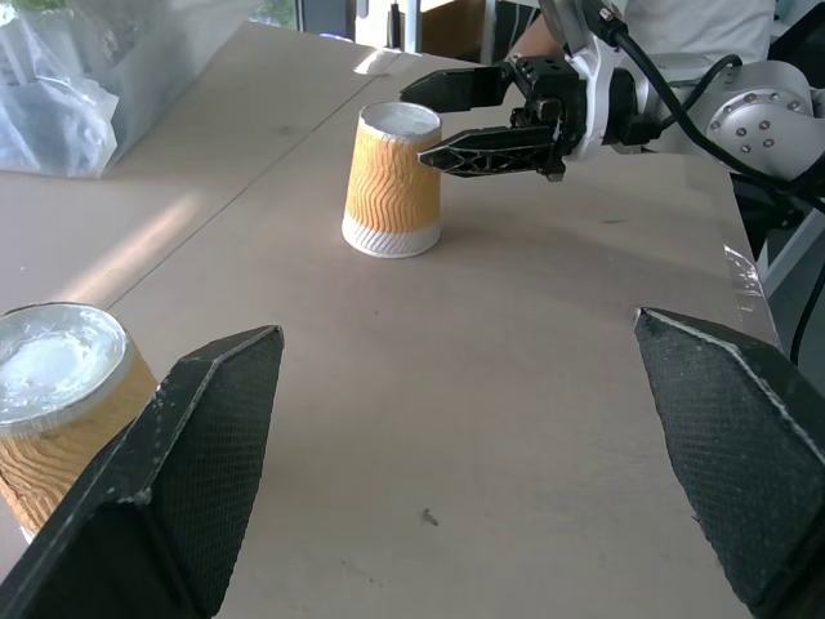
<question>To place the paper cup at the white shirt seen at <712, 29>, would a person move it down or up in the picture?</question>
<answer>up</answer>
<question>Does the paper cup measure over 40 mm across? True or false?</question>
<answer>True</answer>
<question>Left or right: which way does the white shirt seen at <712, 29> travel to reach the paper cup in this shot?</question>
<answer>left</answer>
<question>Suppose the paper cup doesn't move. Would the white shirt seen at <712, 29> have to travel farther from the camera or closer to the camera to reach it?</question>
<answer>closer</answer>
